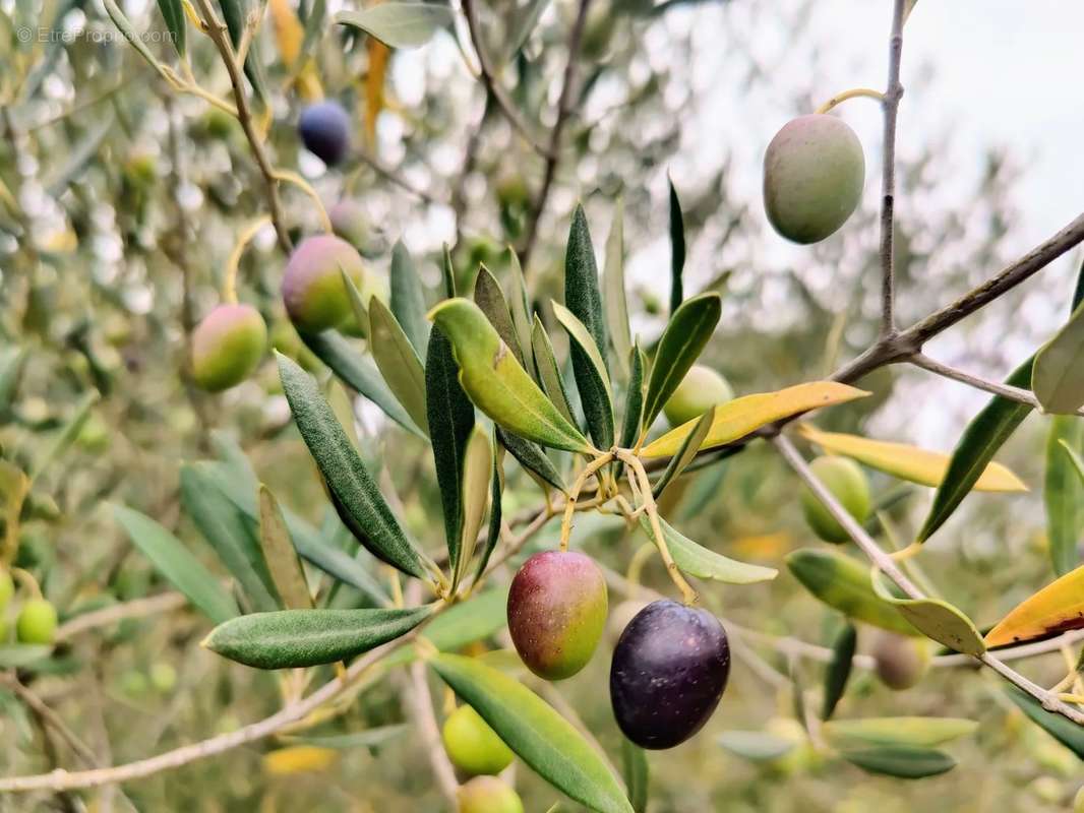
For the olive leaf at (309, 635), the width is 0.8 centimeters.
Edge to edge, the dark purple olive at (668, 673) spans 1.7 centimeters.
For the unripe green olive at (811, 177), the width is 1.8 centimeters.
